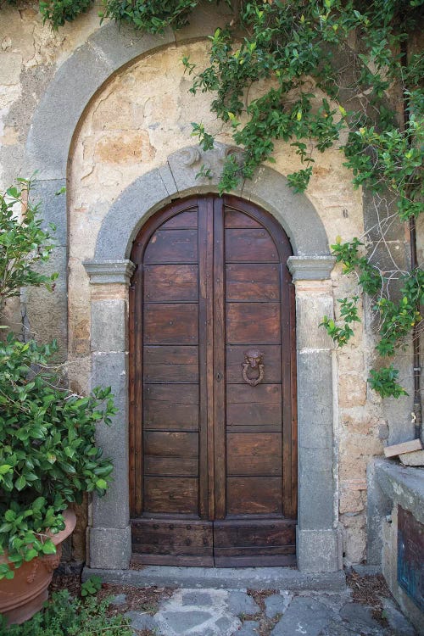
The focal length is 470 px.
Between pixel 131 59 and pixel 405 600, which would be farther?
pixel 131 59

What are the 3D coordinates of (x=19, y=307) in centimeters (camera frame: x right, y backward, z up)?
(-130, -316, 7)

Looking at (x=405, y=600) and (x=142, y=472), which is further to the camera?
(x=142, y=472)

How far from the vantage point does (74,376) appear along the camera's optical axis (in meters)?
3.11

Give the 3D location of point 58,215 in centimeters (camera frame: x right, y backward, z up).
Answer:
(-101, -309, 67)

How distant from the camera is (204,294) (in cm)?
318

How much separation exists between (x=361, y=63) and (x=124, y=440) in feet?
9.47

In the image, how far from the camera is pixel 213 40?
2791 mm

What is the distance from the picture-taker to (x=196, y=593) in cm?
288

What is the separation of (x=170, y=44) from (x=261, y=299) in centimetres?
182

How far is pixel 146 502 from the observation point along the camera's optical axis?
125 inches

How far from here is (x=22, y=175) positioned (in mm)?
3156

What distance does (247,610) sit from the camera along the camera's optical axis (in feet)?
8.91

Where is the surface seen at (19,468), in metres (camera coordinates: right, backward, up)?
(-0.98, -2.40, -0.77)

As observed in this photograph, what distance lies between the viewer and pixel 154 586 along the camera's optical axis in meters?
2.96

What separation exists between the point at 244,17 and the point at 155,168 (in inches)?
40.3

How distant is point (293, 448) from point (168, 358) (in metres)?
1.03

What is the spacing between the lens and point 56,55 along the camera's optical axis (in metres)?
3.17

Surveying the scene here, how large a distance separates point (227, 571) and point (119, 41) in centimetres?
353

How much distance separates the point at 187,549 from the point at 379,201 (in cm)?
261
